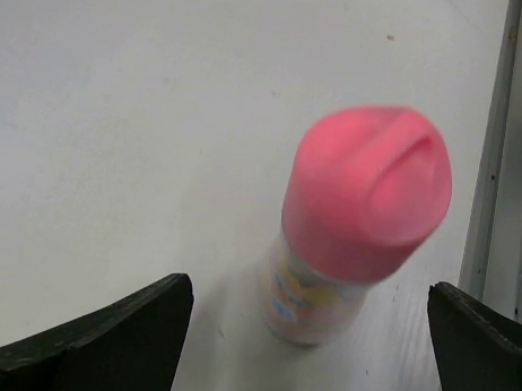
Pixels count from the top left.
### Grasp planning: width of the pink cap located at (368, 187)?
4.2 centimeters

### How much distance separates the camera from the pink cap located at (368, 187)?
10.4 centimeters

